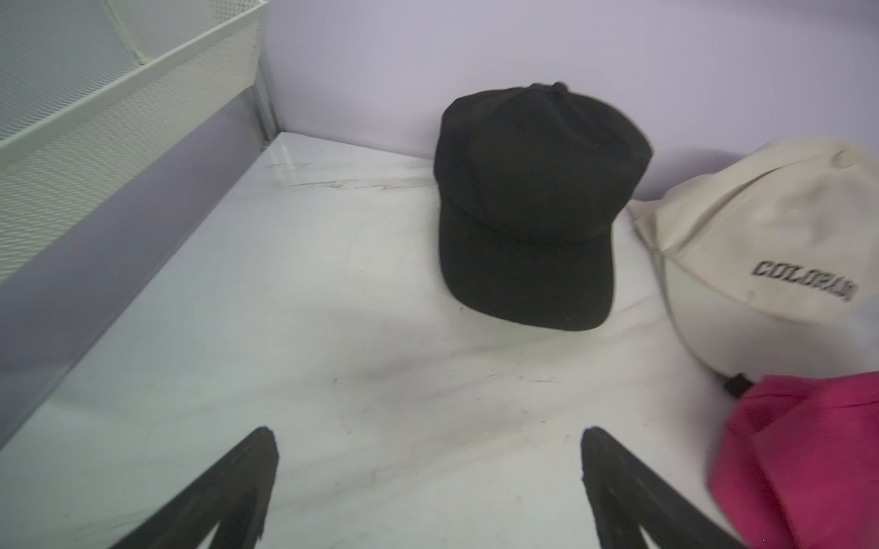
Q: tcp to the black cap seen at (x=538, y=204) along the approach axis, how far
Give it in cm. Roughly is fine. Leave out the unit.
A: 21
Q: sideways move needed to align with the black cap seen at (x=538, y=204), in cm? Roughly is fine. Leave out the unit. Positive means right.
A: +9
